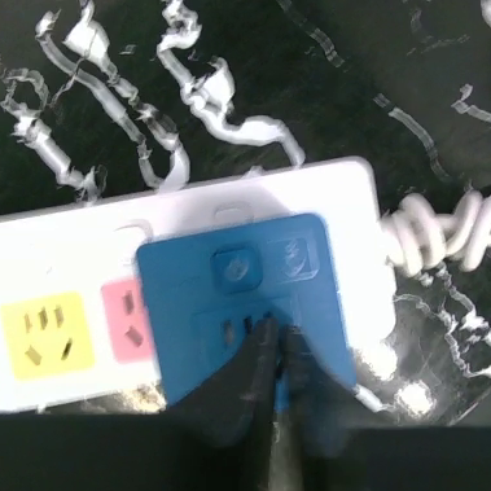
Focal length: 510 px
Q1. Suppose someone pokes the white power strip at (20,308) so it slides left in the picture; does it go toward the centre or away from the centre of the frame?
A1. away from the centre

Q2. From the camera's view, does the white power strip add to the count of things on the gripper's left side?
A2. yes

